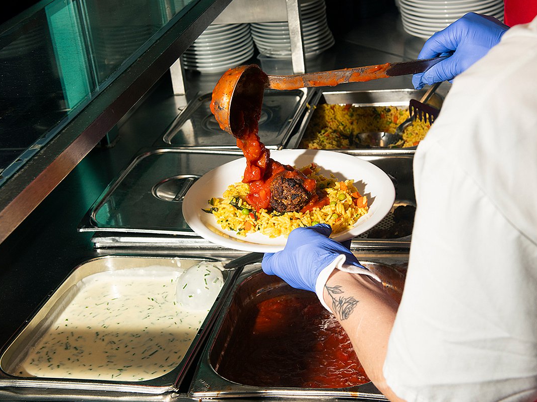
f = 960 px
Checking: how far is the ladle from my camera right now? Reply in plain English.
The distance between the lens and the ladle is 1.29 metres.
Before I do anything, I need to know how wide the blue latex glove located at (x=307, y=257) is. Reply in plain English.
The breadth of the blue latex glove located at (x=307, y=257) is about 0.10 metres.
Tell me how long the white plate located at (x=294, y=158) is, end to end. Reply in plain English.
The estimated length of the white plate located at (x=294, y=158) is 0.29 metres.
